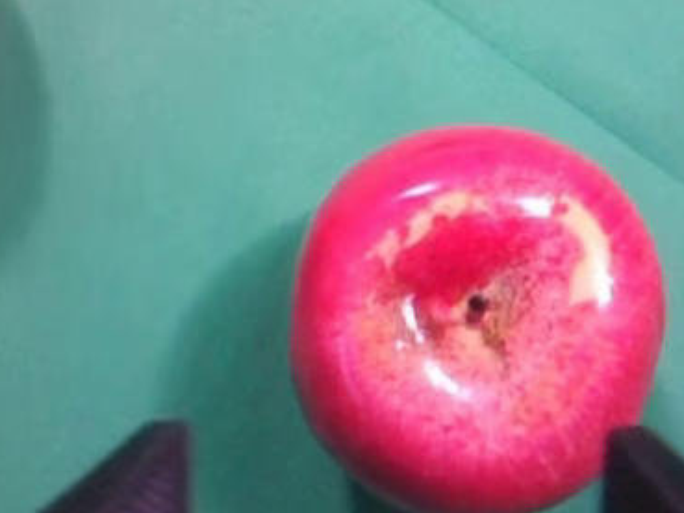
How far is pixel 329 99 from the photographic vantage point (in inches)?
9.81

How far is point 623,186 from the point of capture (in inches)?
9.65

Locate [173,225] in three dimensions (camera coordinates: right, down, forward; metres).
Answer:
(-0.044, -0.008, 0.243)

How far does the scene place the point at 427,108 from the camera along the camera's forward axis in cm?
24.9

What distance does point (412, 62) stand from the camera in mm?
251

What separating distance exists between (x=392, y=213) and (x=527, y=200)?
0.086ft

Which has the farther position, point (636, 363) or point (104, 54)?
point (104, 54)

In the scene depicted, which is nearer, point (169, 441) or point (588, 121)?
point (169, 441)

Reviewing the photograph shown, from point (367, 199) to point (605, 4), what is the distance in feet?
0.40

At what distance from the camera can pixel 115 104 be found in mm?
248

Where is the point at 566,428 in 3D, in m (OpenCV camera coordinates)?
(0.041, 0.032, 0.167)

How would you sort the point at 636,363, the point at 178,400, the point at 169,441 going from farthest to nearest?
the point at 178,400 > the point at 636,363 > the point at 169,441

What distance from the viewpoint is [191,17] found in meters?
0.25

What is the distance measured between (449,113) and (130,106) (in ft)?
0.28

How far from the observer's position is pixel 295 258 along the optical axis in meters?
0.24

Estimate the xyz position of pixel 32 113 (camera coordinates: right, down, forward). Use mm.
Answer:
(-82, -38, 248)

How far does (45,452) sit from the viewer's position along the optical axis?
0.23 meters

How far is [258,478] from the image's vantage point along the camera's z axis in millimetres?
233

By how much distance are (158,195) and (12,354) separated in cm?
5.4

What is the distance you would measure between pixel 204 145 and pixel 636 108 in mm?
119

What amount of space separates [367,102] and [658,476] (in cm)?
16.6

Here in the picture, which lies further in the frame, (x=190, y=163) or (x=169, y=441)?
(x=190, y=163)

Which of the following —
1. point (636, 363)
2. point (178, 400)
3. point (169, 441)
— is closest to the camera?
point (169, 441)
